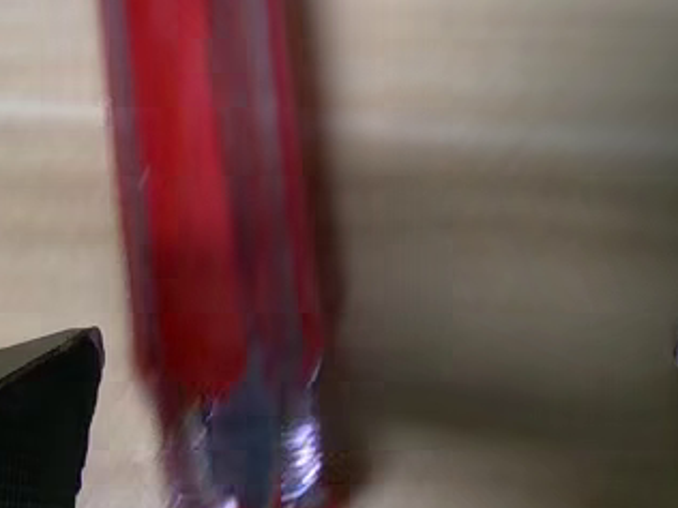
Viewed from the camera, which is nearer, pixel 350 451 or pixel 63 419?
pixel 63 419

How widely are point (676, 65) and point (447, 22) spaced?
0.099ft

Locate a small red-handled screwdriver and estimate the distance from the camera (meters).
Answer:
[215,215], 0.105 meters

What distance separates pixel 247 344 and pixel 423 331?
0.078 feet

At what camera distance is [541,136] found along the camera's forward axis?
0.112 metres

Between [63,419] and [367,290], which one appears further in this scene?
[367,290]

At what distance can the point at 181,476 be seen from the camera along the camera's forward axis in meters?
0.102

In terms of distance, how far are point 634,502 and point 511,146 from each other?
0.048m

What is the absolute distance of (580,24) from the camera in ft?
0.368

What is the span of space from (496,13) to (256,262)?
4.7 cm

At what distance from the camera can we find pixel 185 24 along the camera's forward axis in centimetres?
10.6

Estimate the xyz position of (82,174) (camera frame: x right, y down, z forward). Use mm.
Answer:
(-38, -12, 123)

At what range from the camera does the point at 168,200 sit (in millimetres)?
104

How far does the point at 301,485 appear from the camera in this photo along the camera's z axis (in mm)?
103

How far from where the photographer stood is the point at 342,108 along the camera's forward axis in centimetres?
11.7

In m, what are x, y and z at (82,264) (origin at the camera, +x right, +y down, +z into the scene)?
(-0.037, 0.002, 0.121)

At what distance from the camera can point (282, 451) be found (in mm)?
103
